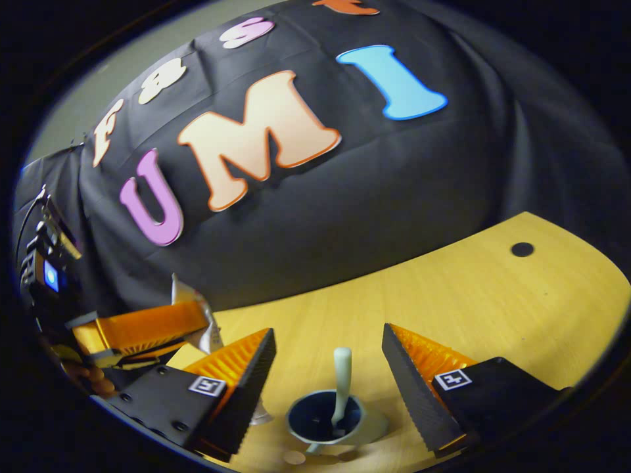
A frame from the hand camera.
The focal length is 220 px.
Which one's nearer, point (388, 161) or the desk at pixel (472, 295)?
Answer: Pretty sure it's the desk at pixel (472, 295).
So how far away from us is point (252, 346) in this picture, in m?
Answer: Looks like 0.112 metres.
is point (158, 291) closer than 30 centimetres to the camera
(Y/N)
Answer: N
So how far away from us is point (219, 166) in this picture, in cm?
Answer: Around 48.0 centimetres.
